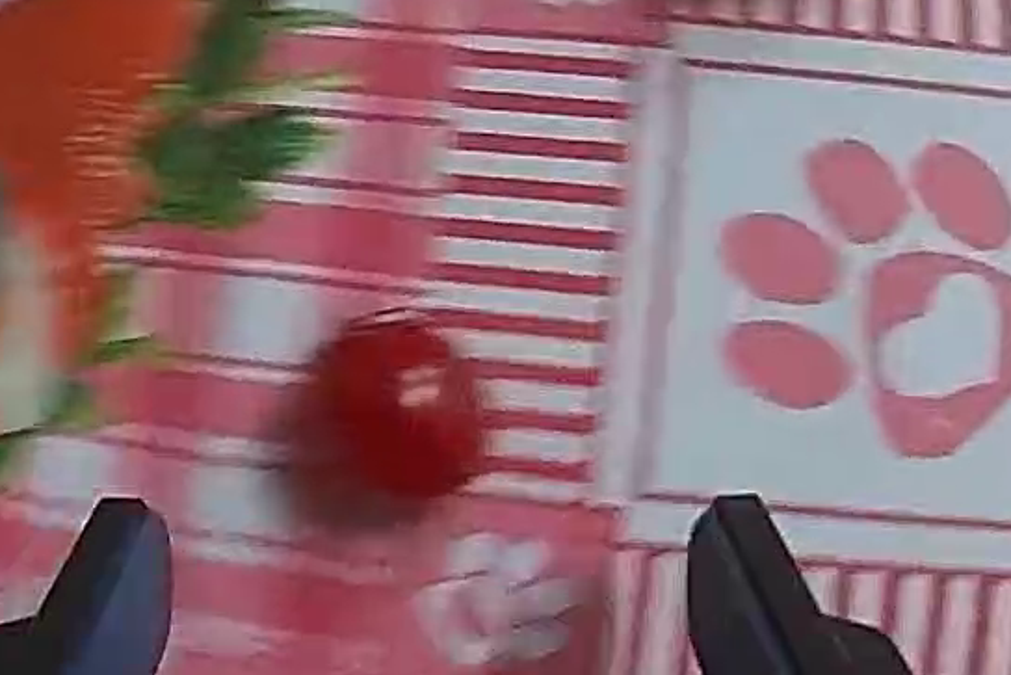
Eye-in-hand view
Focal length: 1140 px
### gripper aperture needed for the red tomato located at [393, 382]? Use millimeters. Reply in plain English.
The real width of the red tomato located at [393, 382] is roughly 22 mm.

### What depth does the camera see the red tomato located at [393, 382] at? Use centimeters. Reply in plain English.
In this image, the depth of the red tomato located at [393, 382] is roughly 15 cm.

